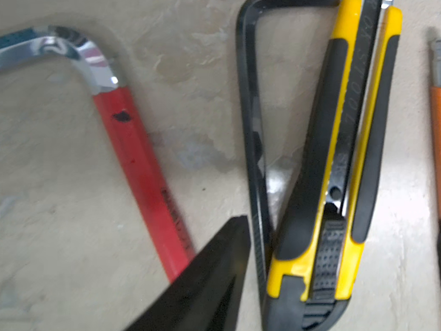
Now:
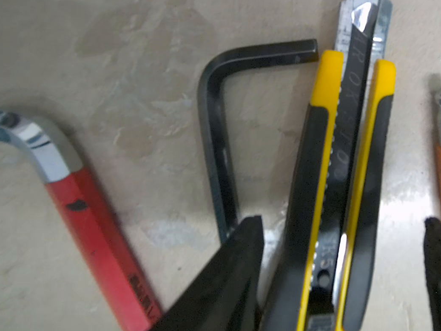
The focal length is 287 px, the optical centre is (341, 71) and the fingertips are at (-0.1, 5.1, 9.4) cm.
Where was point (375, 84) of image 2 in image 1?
[385, 26]
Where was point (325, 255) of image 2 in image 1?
[337, 174]
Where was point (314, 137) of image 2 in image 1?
[335, 65]
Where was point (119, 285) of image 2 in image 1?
[153, 194]
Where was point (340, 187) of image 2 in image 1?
[353, 114]
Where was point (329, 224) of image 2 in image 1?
[343, 146]
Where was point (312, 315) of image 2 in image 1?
[327, 221]
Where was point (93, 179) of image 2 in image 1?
[133, 100]
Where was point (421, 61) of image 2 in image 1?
[420, 16]
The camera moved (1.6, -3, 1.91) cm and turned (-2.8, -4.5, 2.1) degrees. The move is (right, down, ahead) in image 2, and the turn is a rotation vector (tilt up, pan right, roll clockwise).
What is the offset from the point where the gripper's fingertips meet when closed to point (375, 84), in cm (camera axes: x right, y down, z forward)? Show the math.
Match in image 1: (385, 26)
Lens distortion: small
Without the rotation = (385, 26) rotated by (2.8, 4.5, -2.1) degrees = (407, 9)
Parallax in y = 9 - 84 = -75 px
Pixels from centre = 9 - 71 = -62 px
Depth = (focal length * move down - pixels from centre * move ahead) / parallax = (287 * (-3) - (-62) * 1.91) / (-75) = (-861 - (-118.42)) / (-75) = -742.58 / (-75) = 9.9 cm
Right of the camera = (x - centre x) * depth / focal length = (375 - 341) * 9.9 / 287 = 1.2 cm
Down from the camera = (y - centre y) * depth / focal length = (84 - 71) * 9.9 / 287 = 0.4 cm
From the fingertips = (right, down, depth) - fingertips = (1.2, 0.4, 9.9) - (-0.1, 5.1, 9.4) = (1.3, -4.7, 0.5) cm
Between the fingers? no
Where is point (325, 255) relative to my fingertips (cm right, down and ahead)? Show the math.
Match in image 1: (337, 174)
Lens distortion: small
Without the rotation = (337, 174) rotated by (2.8, 4.5, -2.1) degrees = (363, 158)
Parallax in y = 158 - 255 = -97 px
Pixels from centre = 158 - 71 = 87 px
Depth = (focal length * move down - pixels from centre * move ahead) / parallax = (287 * (-3) - 87 * 1.91) / (-97) = (-861 - 166.17) / (-97) = -1027.17 / (-97) = 10.6 cm
Right of the camera: about -0.6 cm
Down from the camera: about 6.4 cm
From the fingertips = (right, down, depth) - fingertips = (-0.6, 6.4, 10.6) - (-0.1, 5.1, 9.4) = (-0.5, 1.3, 1.2) cm
Between the fingers? maybe
